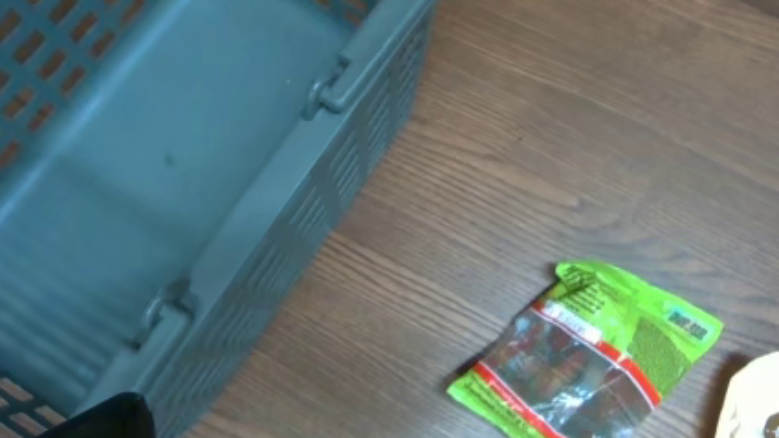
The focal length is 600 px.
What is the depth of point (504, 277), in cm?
49.4
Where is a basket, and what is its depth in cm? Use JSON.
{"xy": [153, 41], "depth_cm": 50.2}
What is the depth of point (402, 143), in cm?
51.6
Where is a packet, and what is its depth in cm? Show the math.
Location: (596, 350)
Edge pixels: (519, 314), (655, 408)
Apparent size = sqrt((655 - 519)^2 + (408 - 314)^2) = 165 px
True size ≈ 12.2 cm
Depth = focal length * true size / apparent size = 600 * 12.2 / 165 = 44.4 cm
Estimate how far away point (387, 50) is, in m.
0.223
